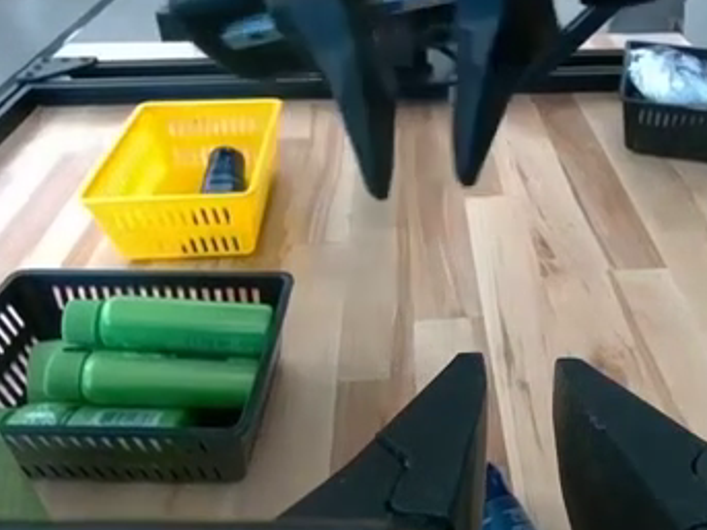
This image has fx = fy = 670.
**Question:** How far away does pixel (7, 432) sit from the point where this was shot?
a. 32 cm
b. 71 cm
**Answer:** a. 32 cm

**Question:** Work out how far pixel (223, 223) is from the camera's viewpoint.
a. 46 cm
b. 22 cm
**Answer:** a. 46 cm

**Question:** For this image, is pixel (95, 203) less than 18 cm away from the camera?
a. Yes
b. No
**Answer:** b. No

**Question:** Okay, pixel (242, 405) versus pixel (407, 454): which one's closer to the camera?
a. pixel (407, 454)
b. pixel (242, 405)
**Answer:** a. pixel (407, 454)

**Question:** Need to know the nearer one: pixel (536, 196) or pixel (462, 403).
a. pixel (462, 403)
b. pixel (536, 196)
**Answer:** a. pixel (462, 403)

**Question:** Report the point-to-point distance between pixel (242, 405) and pixel (407, 454).
a. 27 cm
b. 48 cm
**Answer:** a. 27 cm

**Question:** Pixel (462, 403) is how far from pixel (7, 432)?
a. 61 cm
b. 30 cm
**Answer:** b. 30 cm

